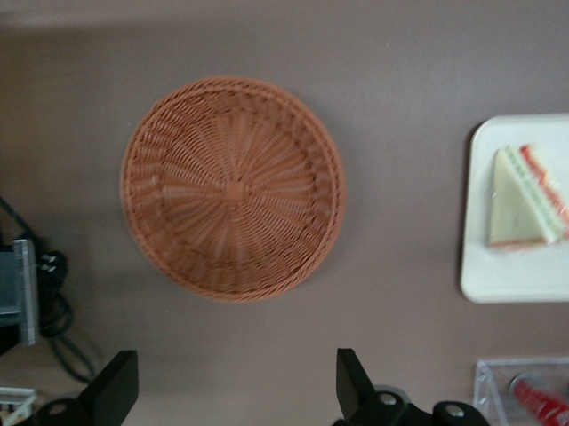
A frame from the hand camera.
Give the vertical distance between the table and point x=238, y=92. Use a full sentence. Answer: Relative to the table, the height of point x=238, y=92 is 5.5 centimeters.
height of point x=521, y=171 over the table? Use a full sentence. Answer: Point x=521, y=171 is 2.5 centimeters above the table.
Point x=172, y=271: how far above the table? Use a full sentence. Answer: Point x=172, y=271 is 5.3 centimeters above the table.
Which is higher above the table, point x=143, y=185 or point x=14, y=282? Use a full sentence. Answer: The one that's higher is point x=14, y=282.
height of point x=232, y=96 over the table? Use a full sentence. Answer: Measured up from the table, point x=232, y=96 is at 4.5 centimeters.
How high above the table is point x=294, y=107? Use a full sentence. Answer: Point x=294, y=107 is 6.0 centimeters above the table.
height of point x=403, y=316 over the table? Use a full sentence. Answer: Relative to the table, the height of point x=403, y=316 is 0.0 centimeters.
